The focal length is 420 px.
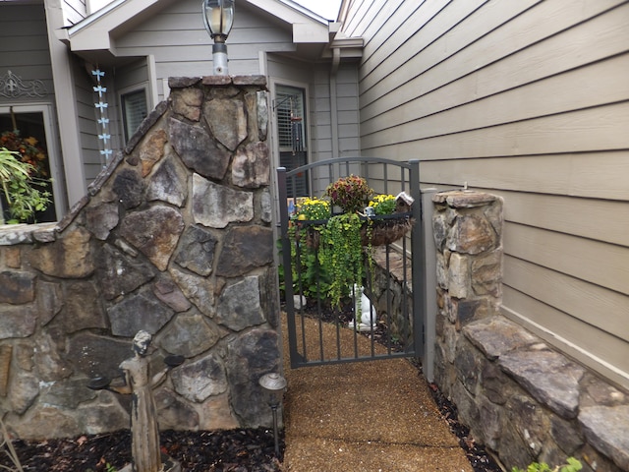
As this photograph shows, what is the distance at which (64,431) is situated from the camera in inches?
88.5

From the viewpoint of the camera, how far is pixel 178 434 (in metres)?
2.27

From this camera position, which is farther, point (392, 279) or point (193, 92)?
point (392, 279)

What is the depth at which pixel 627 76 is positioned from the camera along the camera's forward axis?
150 cm

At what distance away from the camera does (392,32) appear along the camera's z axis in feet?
13.2

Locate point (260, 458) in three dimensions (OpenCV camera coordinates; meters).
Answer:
(-0.27, 1.13, 2.13)

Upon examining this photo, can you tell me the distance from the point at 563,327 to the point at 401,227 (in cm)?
99

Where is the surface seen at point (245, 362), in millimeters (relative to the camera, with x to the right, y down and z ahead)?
(-374, 682, 2268)

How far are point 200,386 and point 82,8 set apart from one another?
193 inches

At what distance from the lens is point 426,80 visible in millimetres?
3342

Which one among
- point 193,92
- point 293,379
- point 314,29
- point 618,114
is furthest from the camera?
point 314,29

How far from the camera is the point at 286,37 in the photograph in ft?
15.2

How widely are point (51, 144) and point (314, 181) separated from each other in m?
2.98

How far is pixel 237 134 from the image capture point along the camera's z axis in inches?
82.1

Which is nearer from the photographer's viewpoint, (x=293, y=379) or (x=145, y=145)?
(x=145, y=145)

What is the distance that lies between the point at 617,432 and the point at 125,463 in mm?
2110

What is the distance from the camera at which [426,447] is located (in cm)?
221

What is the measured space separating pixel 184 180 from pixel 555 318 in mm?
1914

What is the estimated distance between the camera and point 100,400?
2.25 metres

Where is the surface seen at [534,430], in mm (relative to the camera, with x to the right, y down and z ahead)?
(931, 823, 1778)

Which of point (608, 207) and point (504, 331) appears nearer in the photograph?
point (608, 207)

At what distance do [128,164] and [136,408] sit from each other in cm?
113

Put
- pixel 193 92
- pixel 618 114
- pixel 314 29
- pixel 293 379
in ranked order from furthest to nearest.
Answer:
1. pixel 314 29
2. pixel 293 379
3. pixel 193 92
4. pixel 618 114
